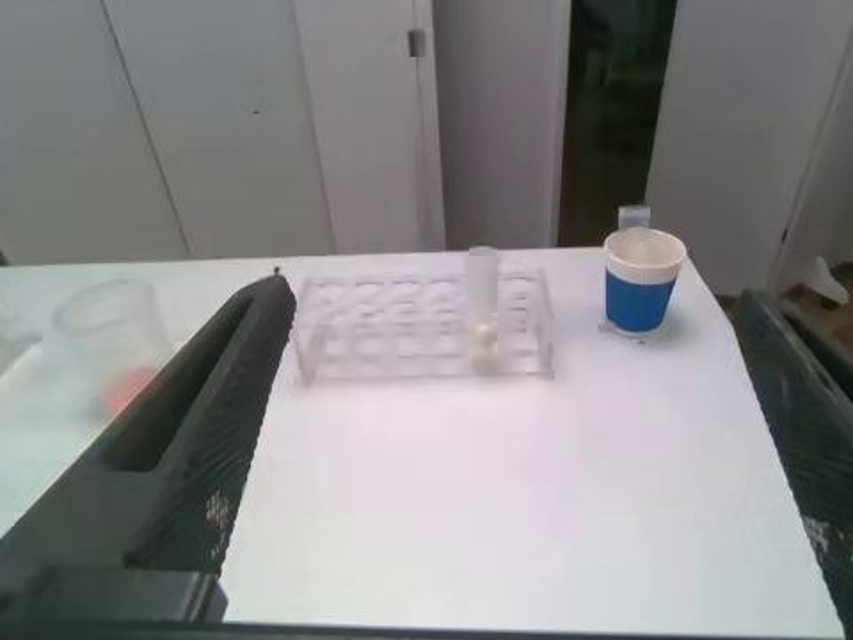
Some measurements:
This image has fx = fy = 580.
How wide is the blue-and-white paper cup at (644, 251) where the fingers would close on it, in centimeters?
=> 6.2 centimeters
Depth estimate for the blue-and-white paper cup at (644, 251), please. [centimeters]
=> 56.5 centimeters
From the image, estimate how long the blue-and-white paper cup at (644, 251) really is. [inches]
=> 4.0 inches
